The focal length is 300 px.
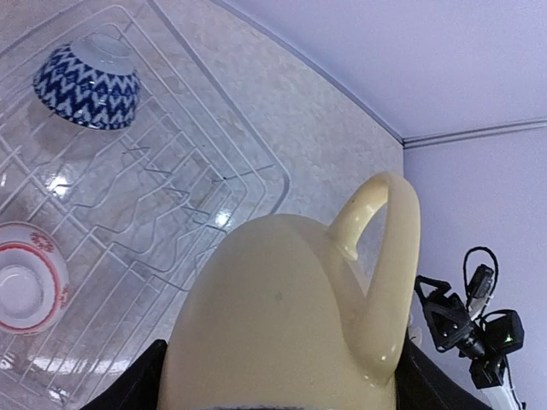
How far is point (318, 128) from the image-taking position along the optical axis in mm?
603

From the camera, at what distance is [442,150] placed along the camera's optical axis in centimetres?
89.6

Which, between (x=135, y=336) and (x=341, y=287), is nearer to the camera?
(x=341, y=287)

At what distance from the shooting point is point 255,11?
49.2 cm

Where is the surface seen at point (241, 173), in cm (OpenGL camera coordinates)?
(-5.0, 4.9, -45.8)

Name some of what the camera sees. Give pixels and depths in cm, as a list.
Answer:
- blue zigzag bowl (88, 85): 20.1 cm

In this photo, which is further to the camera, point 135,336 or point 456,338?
point 456,338

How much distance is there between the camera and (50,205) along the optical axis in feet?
0.876

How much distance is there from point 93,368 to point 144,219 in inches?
7.79

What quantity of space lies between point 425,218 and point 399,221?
93.3 cm

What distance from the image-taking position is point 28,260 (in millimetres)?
194

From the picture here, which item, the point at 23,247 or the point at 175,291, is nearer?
the point at 23,247

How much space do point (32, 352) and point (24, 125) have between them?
251 millimetres

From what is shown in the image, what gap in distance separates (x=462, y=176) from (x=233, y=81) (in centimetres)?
76.8

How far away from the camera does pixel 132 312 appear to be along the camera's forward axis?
325 mm

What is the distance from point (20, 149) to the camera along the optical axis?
24.3cm

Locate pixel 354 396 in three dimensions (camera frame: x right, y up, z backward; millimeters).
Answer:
(19, -46, -61)

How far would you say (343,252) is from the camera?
0.111 meters
